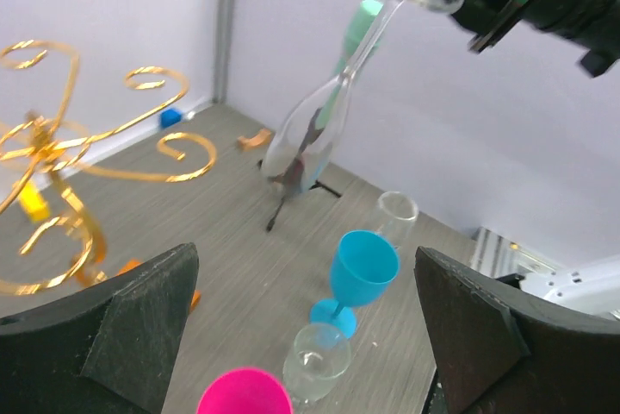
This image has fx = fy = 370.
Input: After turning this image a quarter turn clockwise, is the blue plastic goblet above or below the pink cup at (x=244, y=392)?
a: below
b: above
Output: a: below
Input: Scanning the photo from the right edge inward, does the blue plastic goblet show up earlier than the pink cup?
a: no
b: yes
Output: b: yes
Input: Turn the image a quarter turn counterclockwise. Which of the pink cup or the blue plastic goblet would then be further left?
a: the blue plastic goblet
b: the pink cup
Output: a: the blue plastic goblet
